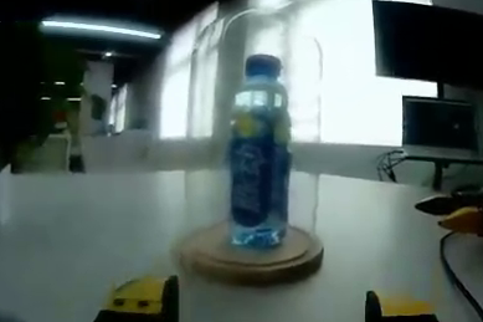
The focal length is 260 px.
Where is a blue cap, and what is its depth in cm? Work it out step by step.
Position in the image: (261, 64)
Edge pixels: (246, 64), (281, 66)
Apparent span = sqrt((281 - 246)**2 + (66 - 64)**2) = 35 px
Actual span ~ 3.8 cm
Distance = focal length * actual span / apparent span = 260 * 3.8 / 35 = 28.2 cm
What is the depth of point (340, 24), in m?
1.65
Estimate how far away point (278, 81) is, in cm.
27.5
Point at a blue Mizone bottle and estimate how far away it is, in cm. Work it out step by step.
Position in the image: (261, 159)
Edge pixels: (230, 151), (288, 151)
Apparent span = 288 - 230 = 58 px
Actual span ~ 6.1 cm
Distance = focal length * actual span / apparent span = 260 * 6.1 / 58 = 27.3 cm
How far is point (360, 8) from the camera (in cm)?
152.1
